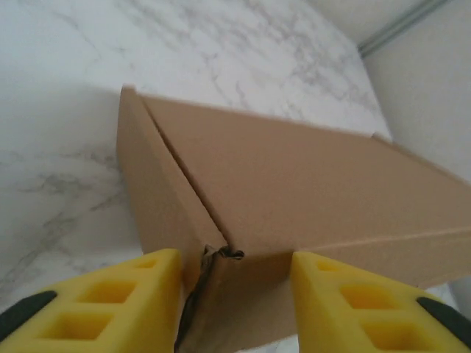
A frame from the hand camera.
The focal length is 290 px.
tool tip to the cardboard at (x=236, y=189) = 3.3 cm
